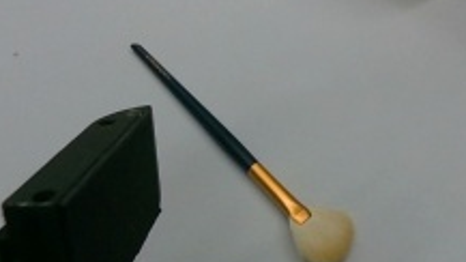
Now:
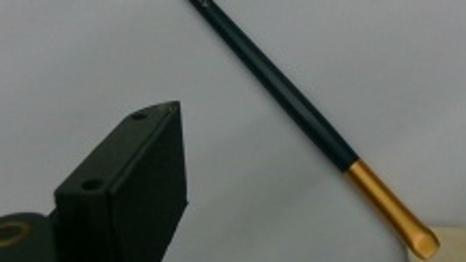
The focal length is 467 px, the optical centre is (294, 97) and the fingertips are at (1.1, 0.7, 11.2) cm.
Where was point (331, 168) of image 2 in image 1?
[241, 172]
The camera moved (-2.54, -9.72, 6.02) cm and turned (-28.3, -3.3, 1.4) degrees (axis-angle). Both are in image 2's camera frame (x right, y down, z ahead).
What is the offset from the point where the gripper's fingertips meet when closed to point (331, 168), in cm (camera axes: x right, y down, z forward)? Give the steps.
Same point in image 1: (241, 172)
Lens distortion: small
With the camera's turn undone = (241, 172) rotated by (28.3, 3.3, -1.4) degrees = (266, -64)
Shift in y = -64 − 168 = -232 px
Pixels from centre = -64 − 97 = -161 px
Depth = (focal length × move down − pixels from centre × move ahead) ÷ shift = (467 × (-9.72) − (-161) × 6.02) ÷ (-232) = (-4539.24 − (-969.22)) ÷ (-232) = -3570.02 ÷ (-232) = 15.4 cm
Right of the camera = (x − centre x) × depth ÷ focal length = (331 − 294) × 15.4 ÷ 467 = 1.2 cm
Down from the camera = (y − centre y) × depth ÷ focal length = (168 − 97) × 15.4 ÷ 467 = 2.3 cm
Offset = (right, down, depth) − fingertips = (1.2, 2.3, 15.4) − (1.1, 0.7, 11.2) = (0.1, 1.6, 4.2) cm
Would closing now pinch that exact spot? no
